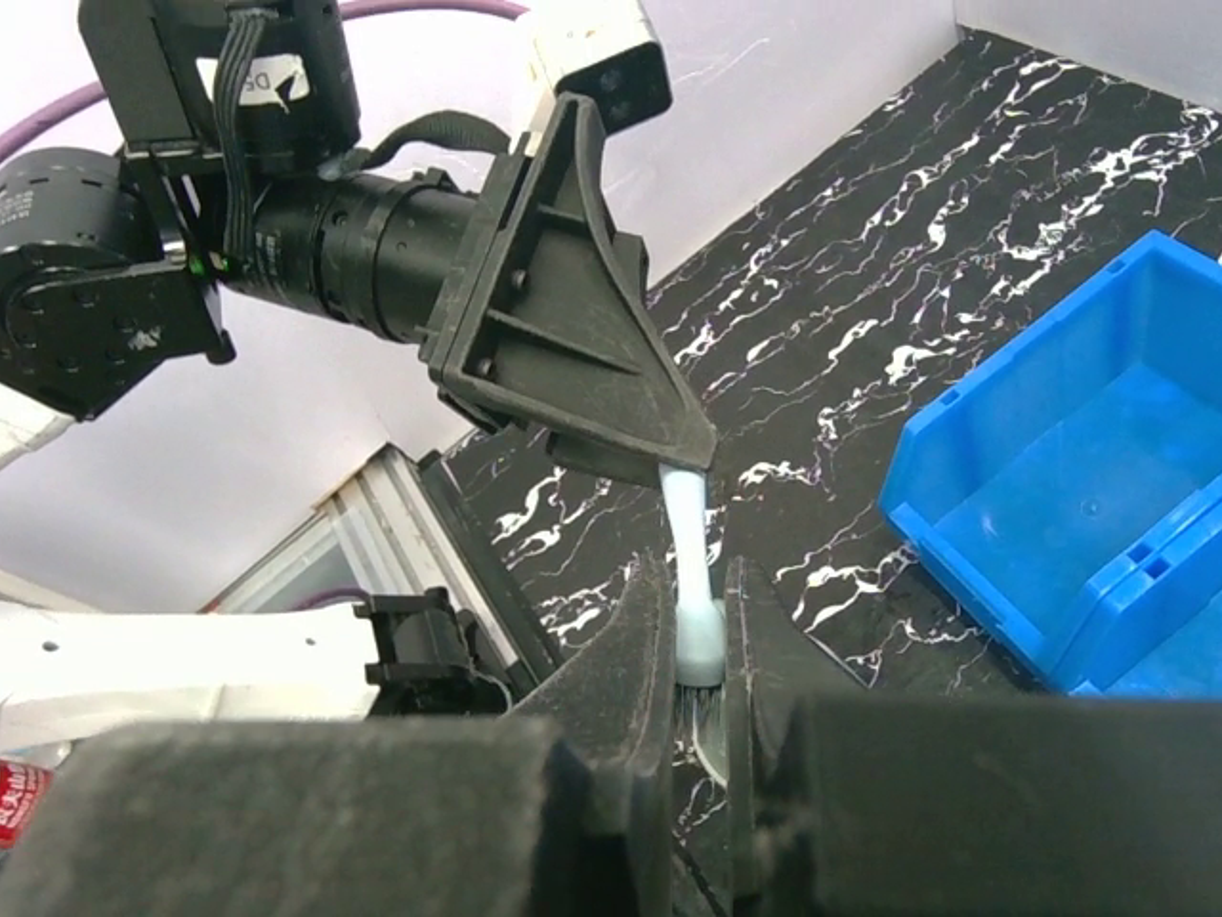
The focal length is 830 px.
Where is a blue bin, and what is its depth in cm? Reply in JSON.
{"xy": [1131, 409], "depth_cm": 57.6}
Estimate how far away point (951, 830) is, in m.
0.031
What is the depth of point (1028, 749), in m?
0.033
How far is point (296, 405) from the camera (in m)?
0.735
